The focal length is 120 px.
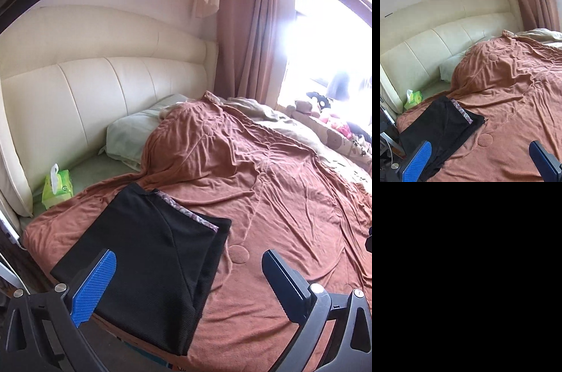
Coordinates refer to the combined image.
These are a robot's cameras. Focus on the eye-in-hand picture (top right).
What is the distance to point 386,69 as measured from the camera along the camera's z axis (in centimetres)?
64.5

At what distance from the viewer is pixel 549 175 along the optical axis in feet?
0.194

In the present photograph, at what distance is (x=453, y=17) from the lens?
96.9 cm

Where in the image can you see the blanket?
(538, 112)

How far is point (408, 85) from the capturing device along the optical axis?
758mm

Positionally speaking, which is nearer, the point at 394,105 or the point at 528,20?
the point at 394,105

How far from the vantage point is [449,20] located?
94.8 cm

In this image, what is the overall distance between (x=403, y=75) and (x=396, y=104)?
211 mm

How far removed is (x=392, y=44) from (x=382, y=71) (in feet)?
0.660

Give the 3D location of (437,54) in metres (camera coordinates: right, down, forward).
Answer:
(-0.268, -0.295, 0.895)

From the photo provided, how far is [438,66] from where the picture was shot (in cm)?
90.2

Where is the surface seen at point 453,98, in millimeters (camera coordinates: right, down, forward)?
(-87, 35, 576)

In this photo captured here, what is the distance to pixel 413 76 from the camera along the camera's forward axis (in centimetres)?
78.0

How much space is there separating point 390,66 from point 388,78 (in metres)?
0.083

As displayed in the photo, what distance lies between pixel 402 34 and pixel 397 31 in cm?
5.0

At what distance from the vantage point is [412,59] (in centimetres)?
76.7

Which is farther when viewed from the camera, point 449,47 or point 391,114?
point 449,47
